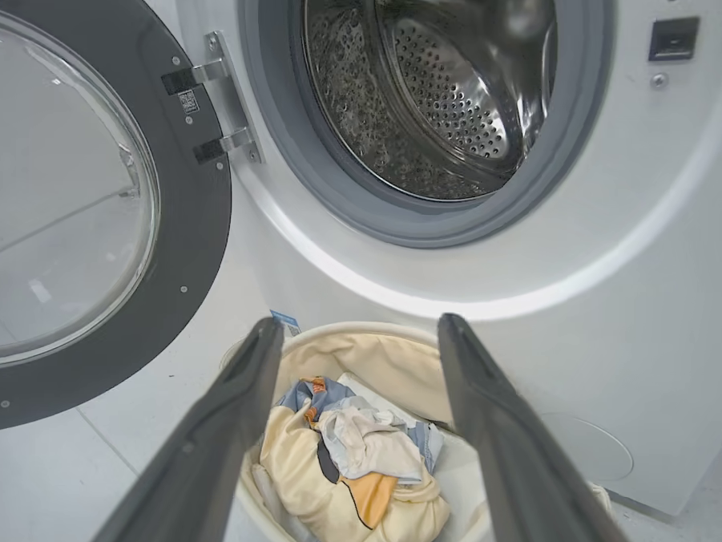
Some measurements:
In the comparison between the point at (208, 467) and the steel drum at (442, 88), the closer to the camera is the point at (208, 467).
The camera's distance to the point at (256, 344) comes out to 9.4 cm.
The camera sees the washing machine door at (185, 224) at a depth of 44.9 cm.
